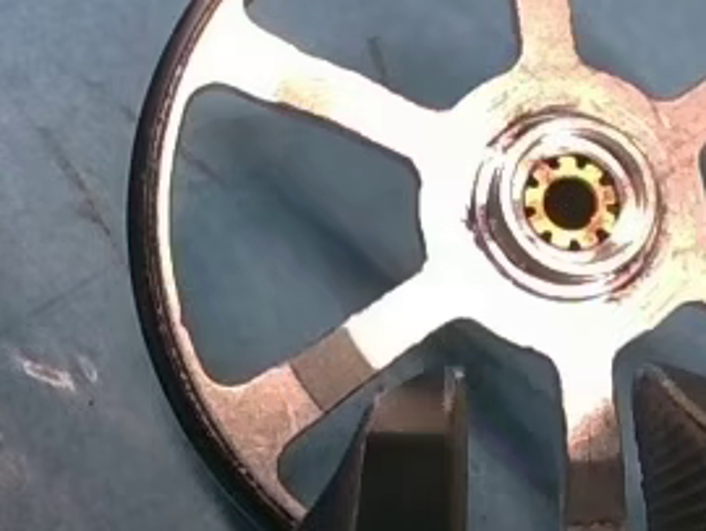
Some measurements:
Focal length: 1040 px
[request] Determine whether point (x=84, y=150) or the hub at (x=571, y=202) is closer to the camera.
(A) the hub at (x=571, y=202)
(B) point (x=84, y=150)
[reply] A
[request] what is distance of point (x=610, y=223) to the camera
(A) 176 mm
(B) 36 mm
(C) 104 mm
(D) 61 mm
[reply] C
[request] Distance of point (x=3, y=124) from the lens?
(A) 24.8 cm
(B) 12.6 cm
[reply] B
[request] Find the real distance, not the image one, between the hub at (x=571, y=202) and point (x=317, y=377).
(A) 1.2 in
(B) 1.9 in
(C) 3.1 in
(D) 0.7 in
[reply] A
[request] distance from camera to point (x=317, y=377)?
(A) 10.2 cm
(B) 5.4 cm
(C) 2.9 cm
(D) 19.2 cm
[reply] A
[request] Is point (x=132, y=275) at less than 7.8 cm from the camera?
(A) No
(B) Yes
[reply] A
